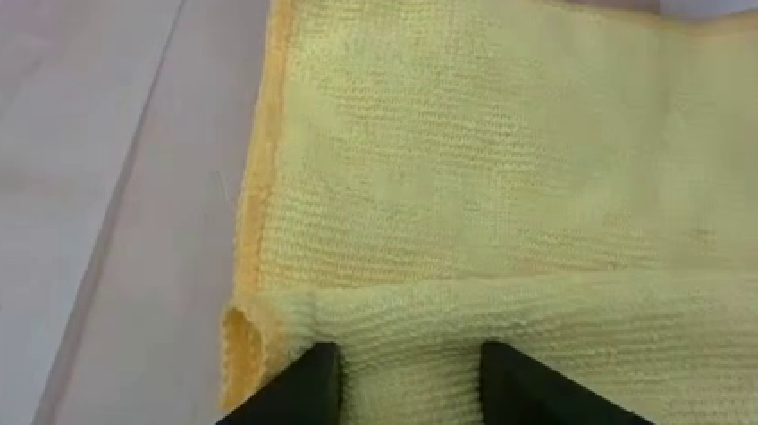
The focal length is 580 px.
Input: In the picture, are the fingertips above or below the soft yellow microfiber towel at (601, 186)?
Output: In the picture, the fingertips are below the soft yellow microfiber towel at (601, 186).
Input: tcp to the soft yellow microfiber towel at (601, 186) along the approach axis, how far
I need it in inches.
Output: The forward offset of the soft yellow microfiber towel from the gripper's fingertips along the gripper's pointing direction is 1.3 inches.
